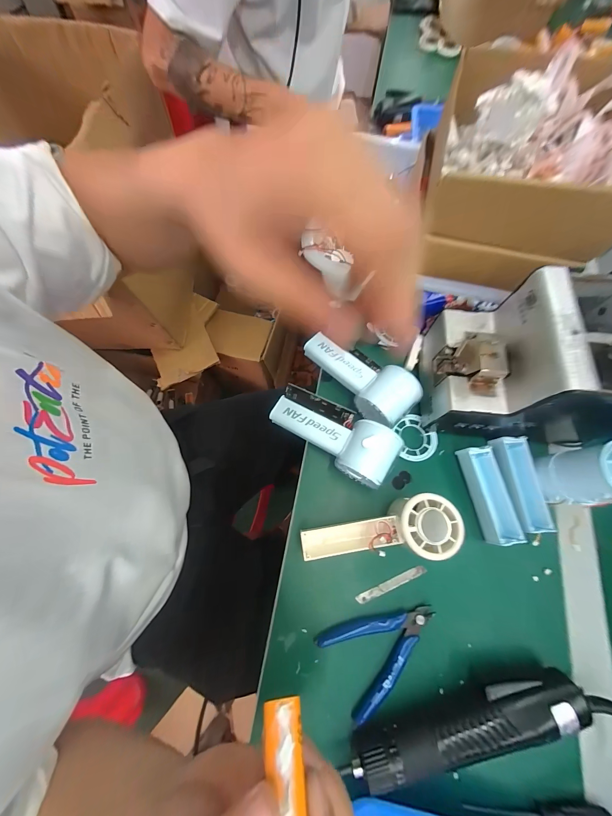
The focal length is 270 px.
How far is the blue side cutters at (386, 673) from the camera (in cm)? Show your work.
Edge pixels: (428, 606), (354, 727)
Physical span parallel to the image plane ≈ 14.1 cm
Span in pixels = √((428 - 354)² + (727 - 606)²) = 142 px
Distance = focal length · physical span / span in pixels = 270 · 14.1 / 142 = 26.8 cm
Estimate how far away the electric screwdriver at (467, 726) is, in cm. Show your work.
Edge pixels: (339, 770), (583, 694)
Physical span parallel to the image plane ≈ 22.2 cm
Span in pixels = √((583 - 339)² + (770 - 694)²) = 256 px
Distance = focal length · physical span / span in pixels = 270 · 22.2 / 256 = 23.4 cm
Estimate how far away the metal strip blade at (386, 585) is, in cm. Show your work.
Edge pixels: (357, 601), (424, 568)
Physical span parallel to the image plane ≈ 8.0 cm
Span in pixels = √((424 - 357)² + (601 - 568)²) = 75 px
Distance = focal length · physical span / span in pixels = 270 · 8.0 / 75 = 28.8 cm
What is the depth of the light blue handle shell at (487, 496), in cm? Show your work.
Edge pixels: (470, 448), (508, 546)
Physical span parallel to the image plane ≈ 11.9 cm
Span in pixels = √((508 - 470)² + (546 - 448)²) = 105 px
Distance = focal length · physical span / span in pixels = 270 · 11.9 / 105 = 30.6 cm
